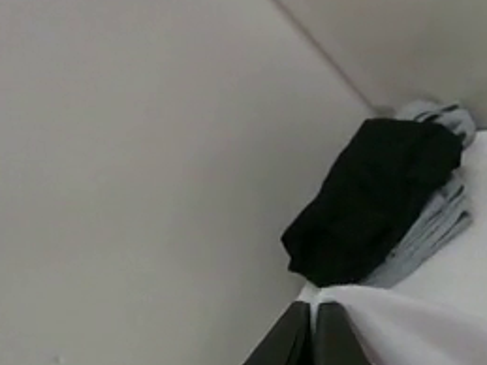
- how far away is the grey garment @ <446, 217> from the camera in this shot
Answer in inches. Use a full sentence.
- The grey garment @ <446, 217> sits 28.1 inches from the camera.
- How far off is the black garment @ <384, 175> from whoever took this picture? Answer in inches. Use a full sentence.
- In camera coordinates, the black garment @ <384, 175> has a depth of 29.8 inches.
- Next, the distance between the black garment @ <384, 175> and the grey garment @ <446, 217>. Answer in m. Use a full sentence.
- The black garment @ <384, 175> and the grey garment @ <446, 217> are 0.084 metres apart.
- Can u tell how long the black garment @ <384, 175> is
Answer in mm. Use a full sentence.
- The true length of the black garment @ <384, 175>, not its pixel size, is 204 millimetres.
